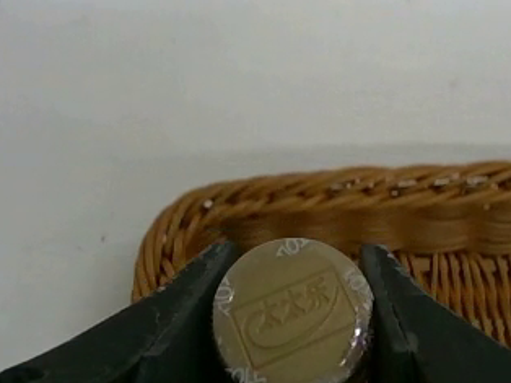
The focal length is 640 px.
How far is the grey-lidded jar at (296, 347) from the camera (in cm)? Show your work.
True span ≈ 2.5 cm
Opposite edges: (217, 347), (368, 347)
Apparent span = 368 − 217 = 151 px
Depth = focal length × true span / apparent span = 640 × 2.5 / 151 = 10.6 cm
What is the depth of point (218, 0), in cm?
34.8
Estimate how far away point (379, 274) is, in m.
0.118
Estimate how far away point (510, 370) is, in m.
0.074
